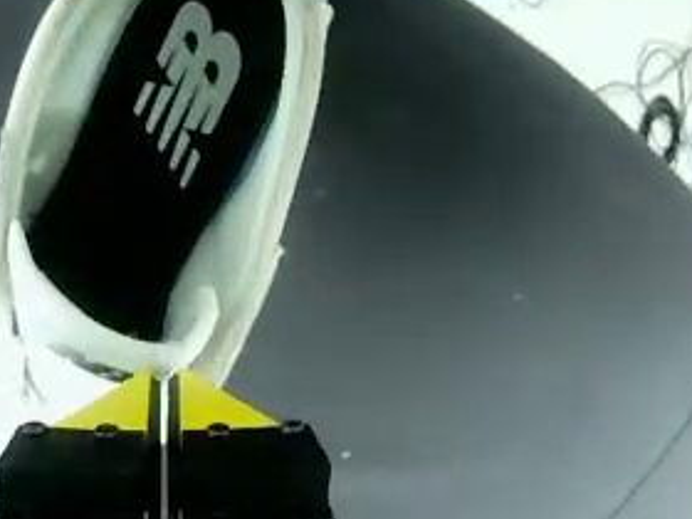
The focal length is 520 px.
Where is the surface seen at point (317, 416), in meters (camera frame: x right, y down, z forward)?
(-0.012, 0.087, 0.283)

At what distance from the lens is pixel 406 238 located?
9.98 inches

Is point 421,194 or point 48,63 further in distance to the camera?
point 421,194

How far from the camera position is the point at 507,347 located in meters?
0.300

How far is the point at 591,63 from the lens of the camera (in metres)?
1.096

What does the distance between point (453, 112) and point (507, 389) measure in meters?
0.175

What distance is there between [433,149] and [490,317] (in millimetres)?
104

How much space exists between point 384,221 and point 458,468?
193mm

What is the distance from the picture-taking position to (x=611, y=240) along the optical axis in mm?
296

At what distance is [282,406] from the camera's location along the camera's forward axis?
0.274m

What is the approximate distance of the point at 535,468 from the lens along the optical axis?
14.27 inches

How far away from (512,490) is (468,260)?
0.705ft

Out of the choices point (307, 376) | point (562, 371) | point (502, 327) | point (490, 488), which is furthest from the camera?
point (490, 488)

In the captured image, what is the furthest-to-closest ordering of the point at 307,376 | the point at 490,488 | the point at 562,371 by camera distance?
1. the point at 490,488
2. the point at 562,371
3. the point at 307,376

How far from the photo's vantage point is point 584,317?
12.30 inches

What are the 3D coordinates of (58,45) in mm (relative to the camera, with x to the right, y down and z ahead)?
(-72, -55, 111)

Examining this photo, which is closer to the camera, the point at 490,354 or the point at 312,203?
the point at 312,203

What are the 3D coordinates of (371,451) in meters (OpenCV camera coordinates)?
(0.022, 0.115, 0.305)

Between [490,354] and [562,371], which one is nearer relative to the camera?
[490,354]

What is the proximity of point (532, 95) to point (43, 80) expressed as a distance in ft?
0.729

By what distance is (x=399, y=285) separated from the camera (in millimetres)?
262

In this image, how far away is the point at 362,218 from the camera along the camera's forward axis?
24.3 centimetres

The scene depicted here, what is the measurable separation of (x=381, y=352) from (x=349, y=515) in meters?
0.133
